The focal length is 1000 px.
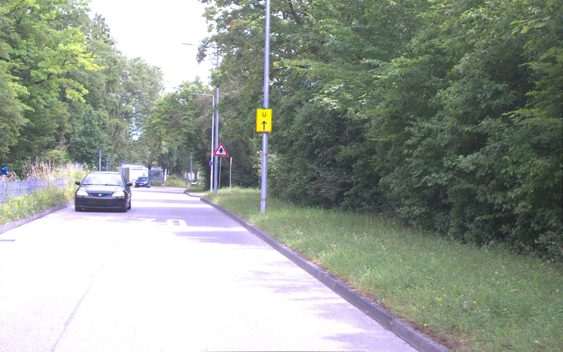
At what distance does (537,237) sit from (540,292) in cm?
607

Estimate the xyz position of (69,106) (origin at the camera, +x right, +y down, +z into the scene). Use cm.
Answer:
(-1548, -480, 7390)

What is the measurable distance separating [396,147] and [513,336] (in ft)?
46.8

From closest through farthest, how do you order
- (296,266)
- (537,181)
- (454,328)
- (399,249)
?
1. (454,328)
2. (537,181)
3. (399,249)
4. (296,266)

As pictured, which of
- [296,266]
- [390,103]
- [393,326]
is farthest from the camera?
[390,103]

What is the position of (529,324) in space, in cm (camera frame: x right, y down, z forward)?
(195, 118, 784)

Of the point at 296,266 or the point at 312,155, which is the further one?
the point at 312,155

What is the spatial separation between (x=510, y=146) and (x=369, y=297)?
397 centimetres

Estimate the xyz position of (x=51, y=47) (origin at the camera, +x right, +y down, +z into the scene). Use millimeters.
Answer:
(-15594, -8439, 68628)

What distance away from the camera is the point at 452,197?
1872 cm

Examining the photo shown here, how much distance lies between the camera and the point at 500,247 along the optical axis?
49.6ft

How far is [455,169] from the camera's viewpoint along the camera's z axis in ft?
56.4

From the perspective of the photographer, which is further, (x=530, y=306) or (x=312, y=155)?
(x=312, y=155)

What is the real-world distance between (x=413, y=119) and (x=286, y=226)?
436cm

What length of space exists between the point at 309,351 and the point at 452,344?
4.11 ft

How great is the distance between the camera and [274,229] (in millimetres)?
22067

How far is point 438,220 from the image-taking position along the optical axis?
18923 mm

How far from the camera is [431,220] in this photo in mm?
18872

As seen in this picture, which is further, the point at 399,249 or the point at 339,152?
the point at 339,152

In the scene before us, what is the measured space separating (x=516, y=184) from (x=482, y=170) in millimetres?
542

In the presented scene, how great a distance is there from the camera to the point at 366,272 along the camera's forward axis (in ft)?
40.1

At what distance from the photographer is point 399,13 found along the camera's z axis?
2061cm

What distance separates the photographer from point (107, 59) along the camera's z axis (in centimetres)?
7505
